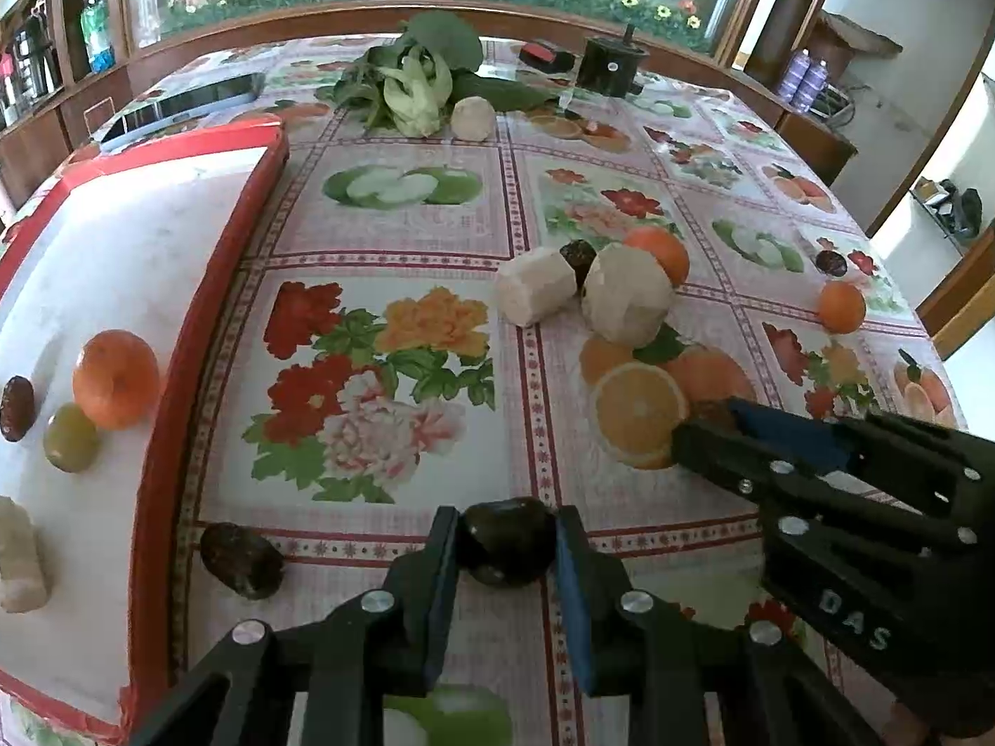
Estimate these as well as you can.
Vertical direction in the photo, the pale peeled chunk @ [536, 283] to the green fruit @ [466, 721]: down.
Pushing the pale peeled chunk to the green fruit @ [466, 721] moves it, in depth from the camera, closer
